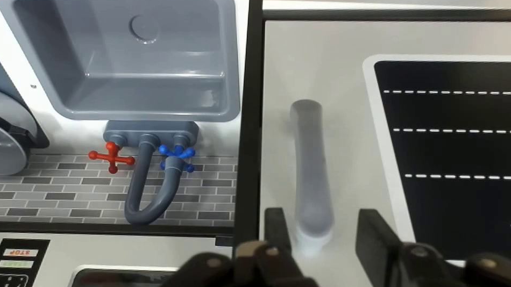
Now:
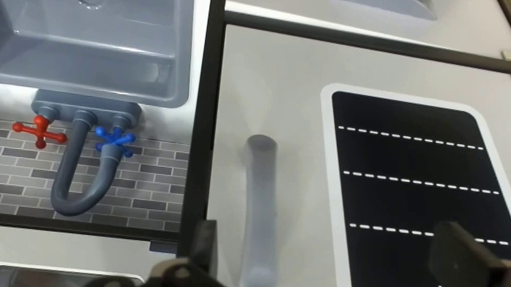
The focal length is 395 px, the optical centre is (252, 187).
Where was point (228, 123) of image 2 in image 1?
[274, 101]
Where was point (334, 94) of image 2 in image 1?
[376, 64]
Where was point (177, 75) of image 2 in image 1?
[227, 90]
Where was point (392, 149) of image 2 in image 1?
[443, 105]
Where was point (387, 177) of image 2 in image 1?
[440, 130]
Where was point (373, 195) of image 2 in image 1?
[427, 147]
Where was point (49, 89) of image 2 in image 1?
[117, 119]
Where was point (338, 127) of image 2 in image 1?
[383, 91]
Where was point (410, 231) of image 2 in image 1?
[472, 176]
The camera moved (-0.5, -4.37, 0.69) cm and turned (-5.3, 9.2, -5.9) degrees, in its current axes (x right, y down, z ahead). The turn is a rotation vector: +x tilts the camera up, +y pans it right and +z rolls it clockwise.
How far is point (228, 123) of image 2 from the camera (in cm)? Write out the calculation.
In image 1: (274, 101)
Lens distortion: small
Corrected for the turn = (274, 101) rotated by (5.3, -9.2, 5.9) degrees = (221, 61)
Disparity in y = 61 - 123 = -62 px
Pixels from centre = 61 - 187 = -126 px
Depth = (focal length × move down - pixels from centre × move ahead) / disparity = (395 × (-4.37) - (-126) × 0.69) / (-62) = (-1726.15 - (-86.94)) / (-62) = -1639.21 / (-62) = 26.4 cm
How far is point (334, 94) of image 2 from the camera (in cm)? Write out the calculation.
In image 1: (376, 64)
Lens distortion: small
Corrected for the turn = (376, 64) rotated by (5.3, -9.2, 5.9) degrees = (326, 39)
Disparity in y = 39 - 94 = -55 px
Pixels from centre = 39 - 187 = -148 px
Depth = (focal length × move down - pixels from centre × move ahead) / disparity = (395 × (-4.37) - (-148) × 0.69) / (-55) = (-1726.15 - (-102.12)) / (-55) = -1624.03 / (-55) = 29.5 cm
